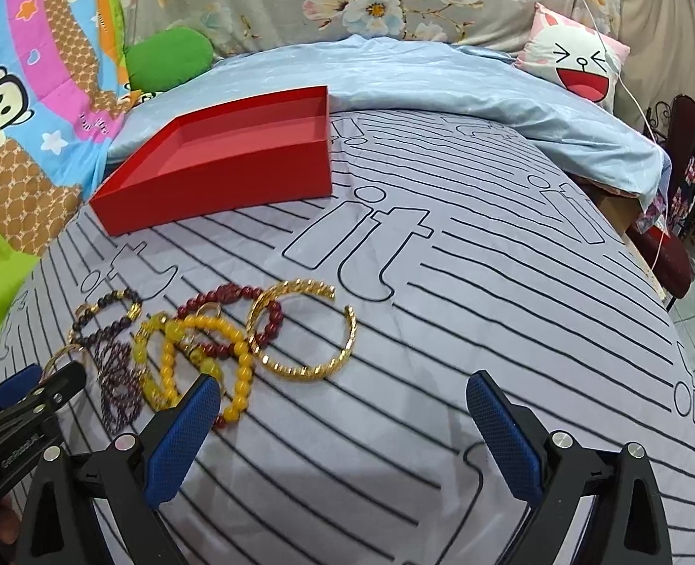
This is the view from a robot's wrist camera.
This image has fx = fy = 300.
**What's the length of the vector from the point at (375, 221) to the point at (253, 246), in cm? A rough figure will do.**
Estimated: 9 cm.

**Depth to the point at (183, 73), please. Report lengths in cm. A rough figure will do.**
74 cm, roughly.

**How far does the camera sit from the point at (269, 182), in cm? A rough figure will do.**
It's roughly 23 cm from the lens.

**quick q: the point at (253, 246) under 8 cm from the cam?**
Nope

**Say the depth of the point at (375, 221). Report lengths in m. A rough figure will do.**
Around 0.22 m.

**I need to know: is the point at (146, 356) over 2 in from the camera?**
Yep

